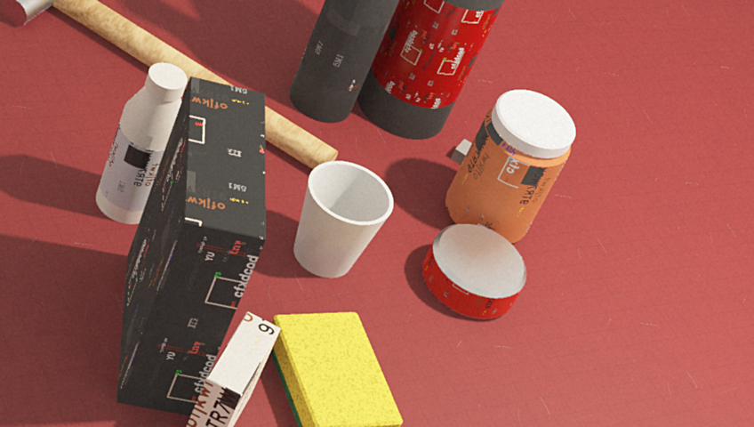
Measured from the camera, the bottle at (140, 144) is 1.4 metres away.
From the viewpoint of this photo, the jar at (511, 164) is 1.5 metres away.
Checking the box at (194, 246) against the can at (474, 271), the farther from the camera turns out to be the can.
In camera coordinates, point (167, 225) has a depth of 1.2 metres.
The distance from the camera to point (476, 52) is 1.6 metres.
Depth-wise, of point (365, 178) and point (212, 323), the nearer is point (212, 323).
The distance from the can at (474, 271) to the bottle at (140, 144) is 0.3 metres.
